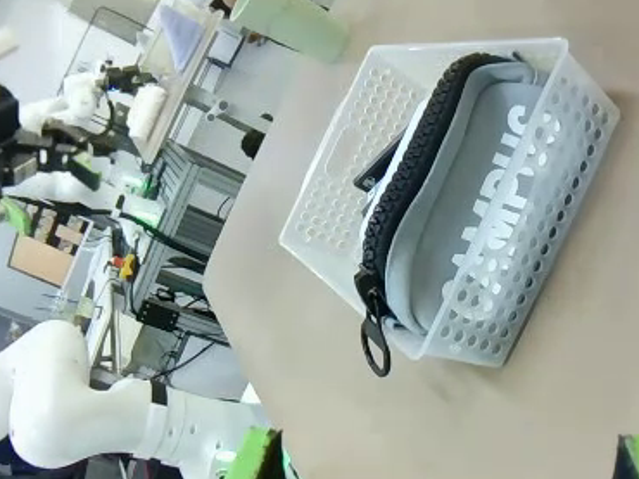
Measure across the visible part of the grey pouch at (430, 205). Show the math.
Real span ≈ 21.7 cm
Opposite edges: (362, 350), (500, 57)
Span in pixels = √((500 − 362)² + (350 − 57)²) = 324 px
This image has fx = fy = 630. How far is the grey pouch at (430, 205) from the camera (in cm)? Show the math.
Depth = focal length × real span / span in pixels = 630 × 21.7 / 324 = 42.2 cm
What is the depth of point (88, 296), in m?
2.543
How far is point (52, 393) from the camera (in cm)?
70.8
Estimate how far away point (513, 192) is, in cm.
37.0
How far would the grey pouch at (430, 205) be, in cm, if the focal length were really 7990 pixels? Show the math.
Depth = focal length × real span / span in pixels = 7990 × 21.7 / 324 = 535.1 cm
